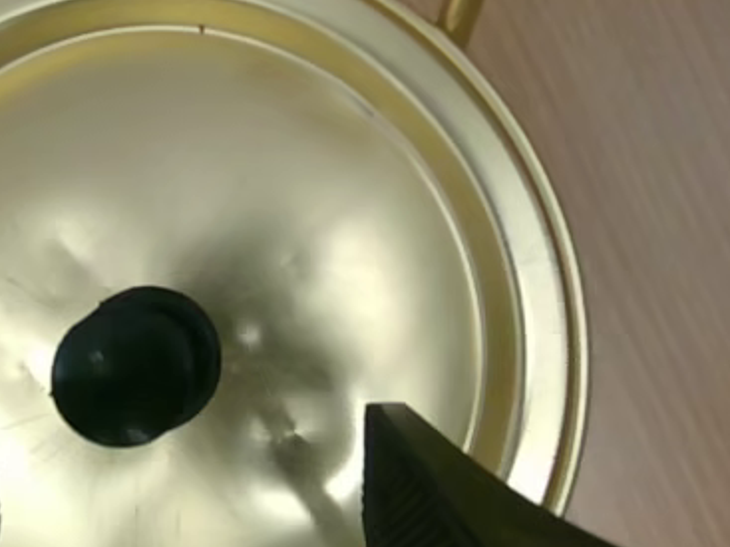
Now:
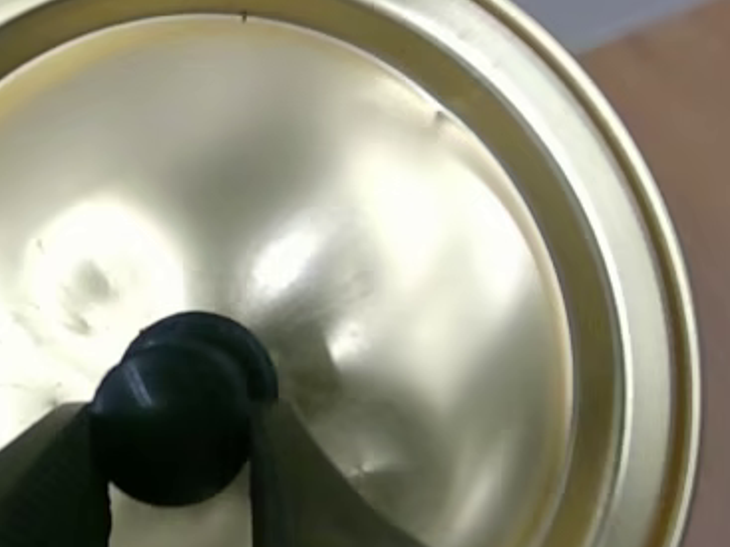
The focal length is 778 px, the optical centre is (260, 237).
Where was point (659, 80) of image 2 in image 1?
out of view
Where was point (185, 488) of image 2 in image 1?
moved
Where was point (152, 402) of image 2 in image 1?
moved
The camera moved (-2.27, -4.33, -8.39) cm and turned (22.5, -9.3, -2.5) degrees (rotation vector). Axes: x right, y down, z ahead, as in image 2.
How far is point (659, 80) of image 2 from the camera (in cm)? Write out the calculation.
In image 1: out of view, so can't triangulate
Depth by eye ≈ 34.5 cm
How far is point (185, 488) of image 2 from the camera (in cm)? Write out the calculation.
In image 1: it moved, so can't triangulate
Depth by eye ≈ 12.2 cm
